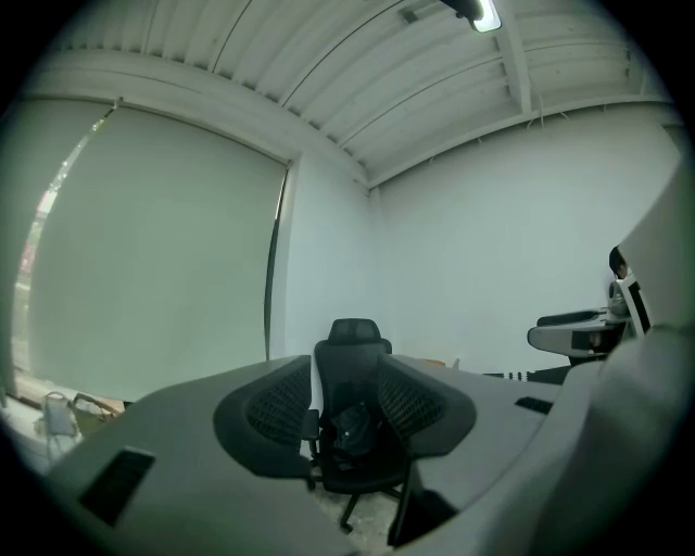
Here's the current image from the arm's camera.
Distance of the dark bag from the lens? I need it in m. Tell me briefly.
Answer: Measured from the camera, the dark bag is 0.72 metres away.
